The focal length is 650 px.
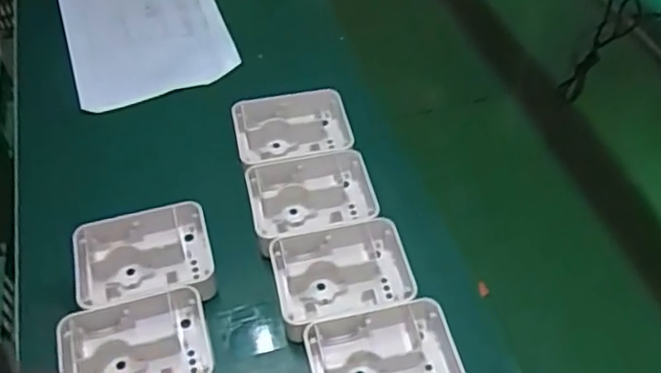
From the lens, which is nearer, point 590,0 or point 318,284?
point 318,284

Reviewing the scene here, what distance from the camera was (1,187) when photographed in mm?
996

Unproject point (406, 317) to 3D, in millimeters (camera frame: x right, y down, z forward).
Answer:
(70, 121, 605)

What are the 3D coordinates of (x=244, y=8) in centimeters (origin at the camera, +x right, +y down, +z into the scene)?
(-12.5, -25.8, 94.3)

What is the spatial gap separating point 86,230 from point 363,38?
1.583 ft

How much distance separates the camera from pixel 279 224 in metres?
0.689

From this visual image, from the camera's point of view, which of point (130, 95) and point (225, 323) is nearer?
point (225, 323)

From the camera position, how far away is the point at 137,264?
2.151ft

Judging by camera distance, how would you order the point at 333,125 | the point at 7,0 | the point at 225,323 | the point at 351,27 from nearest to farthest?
the point at 225,323
the point at 333,125
the point at 351,27
the point at 7,0

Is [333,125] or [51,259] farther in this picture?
[51,259]

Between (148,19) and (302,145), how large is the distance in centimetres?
35.7

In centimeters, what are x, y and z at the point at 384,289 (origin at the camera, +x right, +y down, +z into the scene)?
(5.2, 10.0, 63.5)

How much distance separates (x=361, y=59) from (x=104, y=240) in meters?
0.444

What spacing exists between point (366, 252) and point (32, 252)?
0.617 metres

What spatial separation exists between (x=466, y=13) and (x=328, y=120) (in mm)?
306

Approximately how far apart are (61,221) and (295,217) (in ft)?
1.609

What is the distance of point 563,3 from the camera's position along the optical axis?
104.1 centimetres

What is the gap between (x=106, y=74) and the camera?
0.862 metres

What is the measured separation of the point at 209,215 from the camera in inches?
38.92

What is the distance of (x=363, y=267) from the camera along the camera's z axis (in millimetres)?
638

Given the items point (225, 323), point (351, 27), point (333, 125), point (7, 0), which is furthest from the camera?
point (7, 0)

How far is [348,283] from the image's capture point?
0.639 metres

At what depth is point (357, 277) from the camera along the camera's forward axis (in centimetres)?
64.0
